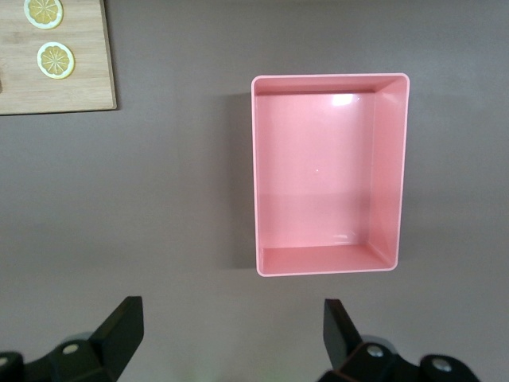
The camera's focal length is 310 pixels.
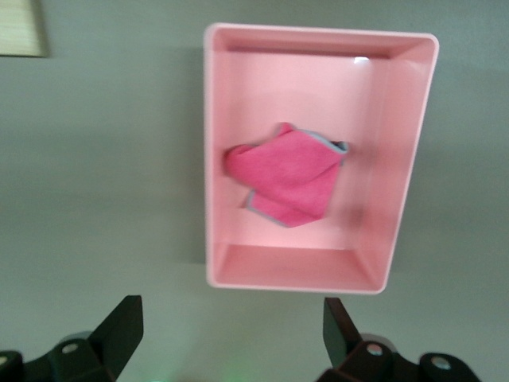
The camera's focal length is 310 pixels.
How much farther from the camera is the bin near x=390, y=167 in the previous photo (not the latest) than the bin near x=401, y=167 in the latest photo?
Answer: 0.151 m.
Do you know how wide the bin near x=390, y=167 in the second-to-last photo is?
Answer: 0.259 m.
